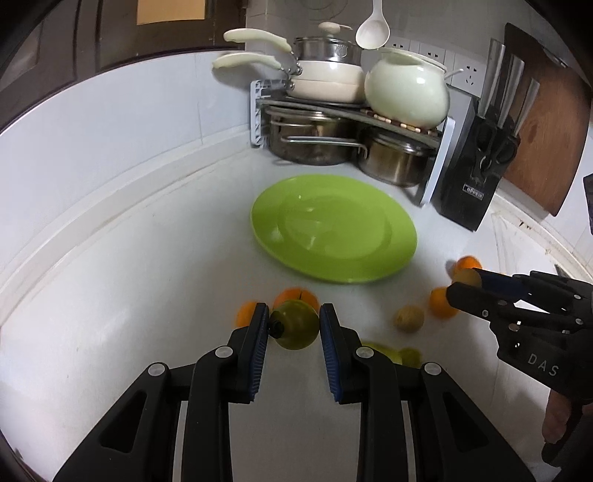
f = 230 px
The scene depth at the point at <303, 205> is 0.325 m.
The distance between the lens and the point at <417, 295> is 0.226 m.
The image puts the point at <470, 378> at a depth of 0.151 m.
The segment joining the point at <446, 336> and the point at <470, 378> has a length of 0.057 m.
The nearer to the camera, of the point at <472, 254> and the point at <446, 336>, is the point at <446, 336>.
